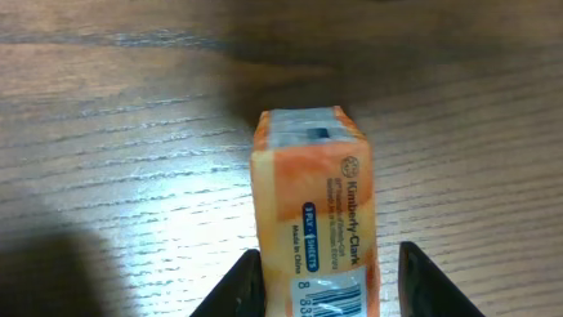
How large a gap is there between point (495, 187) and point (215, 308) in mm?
109

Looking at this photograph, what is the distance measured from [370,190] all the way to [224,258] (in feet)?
0.244

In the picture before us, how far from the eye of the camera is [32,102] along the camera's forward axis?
13.0cm

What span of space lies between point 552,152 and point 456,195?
0.036 metres

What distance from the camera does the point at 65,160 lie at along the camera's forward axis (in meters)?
0.135

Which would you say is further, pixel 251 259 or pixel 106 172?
pixel 106 172

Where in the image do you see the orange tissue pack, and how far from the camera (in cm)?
(314, 196), 8.3 cm

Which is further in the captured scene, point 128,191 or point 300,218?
point 128,191

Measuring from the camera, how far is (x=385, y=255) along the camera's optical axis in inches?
5.70

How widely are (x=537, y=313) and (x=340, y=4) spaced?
135 millimetres

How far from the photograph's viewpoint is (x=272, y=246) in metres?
0.086

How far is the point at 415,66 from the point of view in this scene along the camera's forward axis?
5.00 inches

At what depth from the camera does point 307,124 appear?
0.105 metres

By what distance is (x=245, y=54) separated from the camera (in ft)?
0.413

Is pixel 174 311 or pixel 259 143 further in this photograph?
pixel 174 311

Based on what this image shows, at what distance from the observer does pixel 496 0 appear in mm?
121

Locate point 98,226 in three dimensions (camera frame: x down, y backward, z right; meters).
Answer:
(0.021, -0.141, -0.058)

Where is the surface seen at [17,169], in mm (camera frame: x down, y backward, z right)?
(3, -135, -80)
